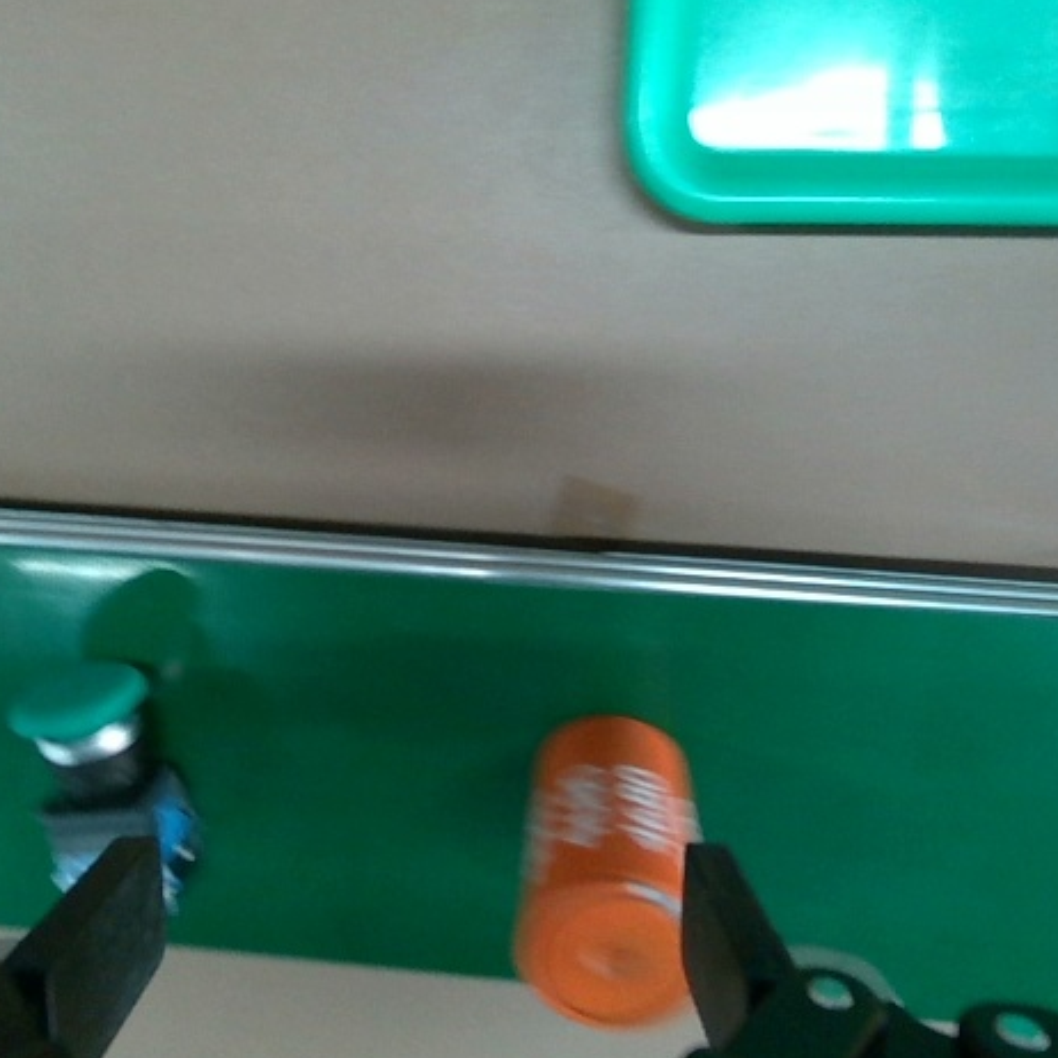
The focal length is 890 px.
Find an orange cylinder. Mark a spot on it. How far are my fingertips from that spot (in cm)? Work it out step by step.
Where the fingertips would meet: pixel (430, 866), depth ≈ 16.4 cm
Orange cylinder: pixel (608, 864), depth ≈ 20.8 cm
Forward = object depth − fingertip depth = 20.8 − 16.4 = 4.4 cm
Right of the fingertips ≈ 3.9 cm
Down from the fingertips ≈ 1.6 cm
Distance = √(forward² + right² + down²) = √(4.4² + 3.9² + 1.6²) = 6.1 cm
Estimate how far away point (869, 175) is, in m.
0.274
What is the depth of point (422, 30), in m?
0.281
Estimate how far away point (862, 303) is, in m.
0.294
